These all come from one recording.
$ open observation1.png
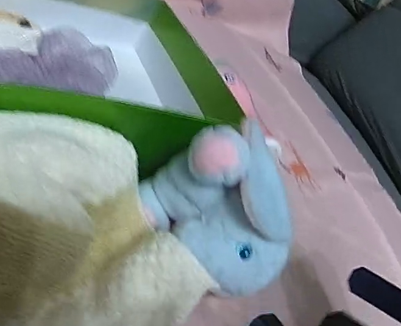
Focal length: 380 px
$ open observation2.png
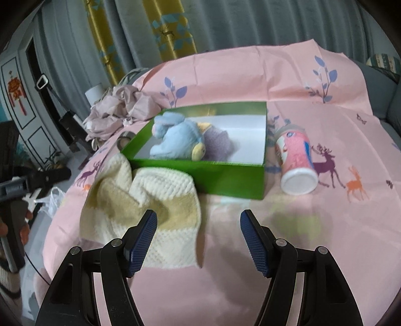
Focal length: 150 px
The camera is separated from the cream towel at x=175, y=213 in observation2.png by 20.3 cm.
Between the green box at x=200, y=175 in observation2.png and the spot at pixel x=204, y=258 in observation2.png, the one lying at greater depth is the green box at x=200, y=175 in observation2.png.
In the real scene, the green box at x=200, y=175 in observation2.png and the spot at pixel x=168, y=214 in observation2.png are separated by 7.0 cm, point to point.
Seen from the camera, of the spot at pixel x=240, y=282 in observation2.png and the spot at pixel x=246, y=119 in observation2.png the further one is the spot at pixel x=246, y=119 in observation2.png.
